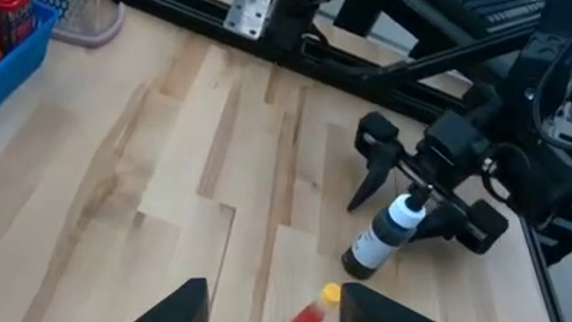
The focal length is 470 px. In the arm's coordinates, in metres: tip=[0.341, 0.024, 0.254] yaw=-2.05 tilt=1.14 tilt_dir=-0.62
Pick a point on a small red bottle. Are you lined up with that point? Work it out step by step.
Small red bottle: at (306, 319)
Where the gripper would land if it went straight down: below the picture
Error right in the picture ≈ 0.117 m
Error up in the picture ≈ 0.143 m
Picture right, in the arm's axes = (cos(yaw), sin(yaw)) = (cos(-2.05), sin(-2.05)) = (-0.461, -0.887)
Picture up, in the arm's axes = (-sin(yaw), cos(yaw)) = (0.887, -0.461)
Move = error right · picture right + error up · picture up = 0.117 · (-0.461, -0.887) + 0.143 · (0.887, -0.461) = (0.073, -0.170) m
Target = tip + move = (0.341, 0.024) + (0.073, -0.170) = (0.414, -0.146) m
Distance to move = √(0.073² + (-0.170)²) = 0.185 m
Lined up (within 0.02 m)? 0.185 ≥ 0.02, so no
